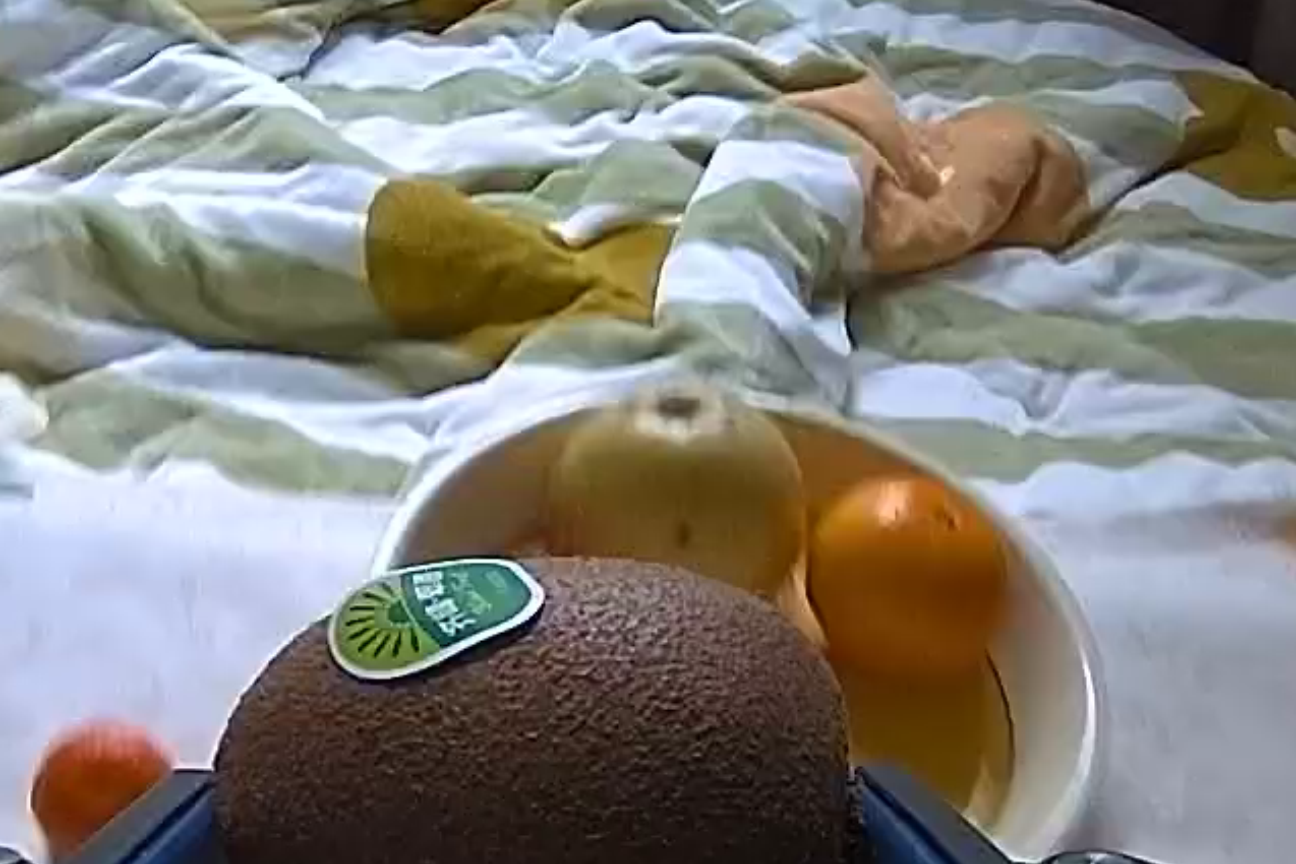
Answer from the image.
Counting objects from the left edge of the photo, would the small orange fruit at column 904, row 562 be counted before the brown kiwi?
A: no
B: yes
A
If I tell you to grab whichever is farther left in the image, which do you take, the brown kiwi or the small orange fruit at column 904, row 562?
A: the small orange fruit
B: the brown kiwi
B
